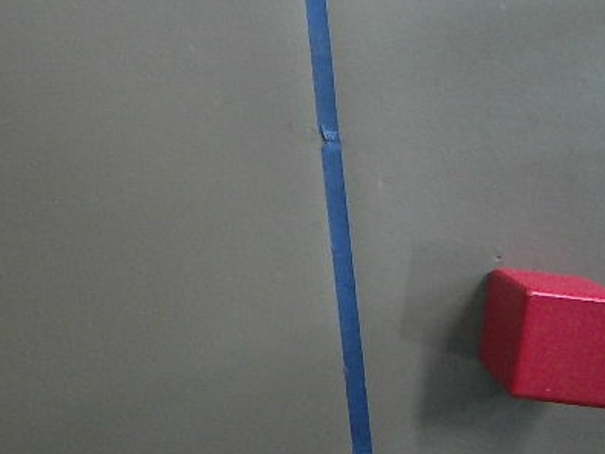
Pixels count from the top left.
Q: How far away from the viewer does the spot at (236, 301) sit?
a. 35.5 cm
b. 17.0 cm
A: a. 35.5 cm
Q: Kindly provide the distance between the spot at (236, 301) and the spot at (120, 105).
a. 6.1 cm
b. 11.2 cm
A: b. 11.2 cm
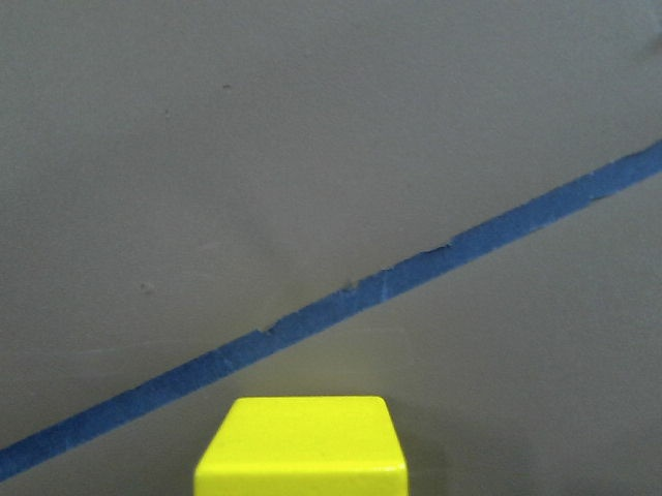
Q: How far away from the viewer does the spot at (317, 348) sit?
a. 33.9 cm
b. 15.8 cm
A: b. 15.8 cm
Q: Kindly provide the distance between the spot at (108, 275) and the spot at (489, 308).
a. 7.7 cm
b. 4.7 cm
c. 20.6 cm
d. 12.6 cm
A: d. 12.6 cm
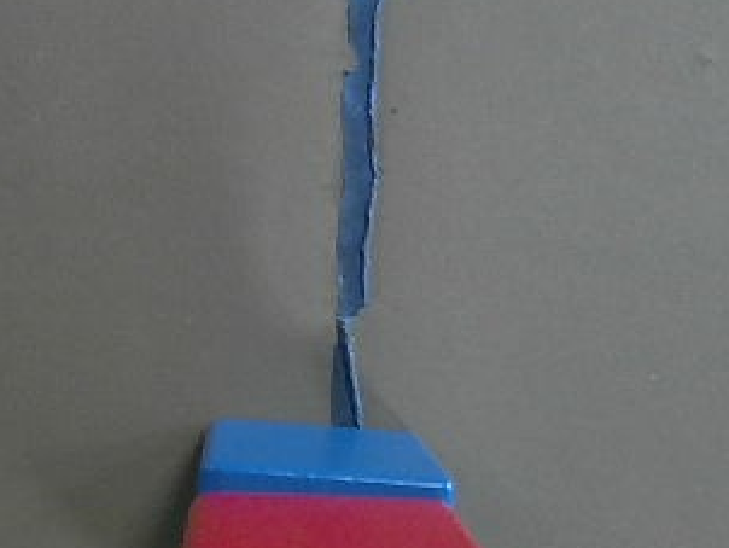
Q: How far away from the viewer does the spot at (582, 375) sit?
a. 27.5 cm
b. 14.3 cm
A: a. 27.5 cm
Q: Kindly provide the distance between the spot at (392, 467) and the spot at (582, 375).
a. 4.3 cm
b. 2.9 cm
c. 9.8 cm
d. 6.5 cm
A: d. 6.5 cm
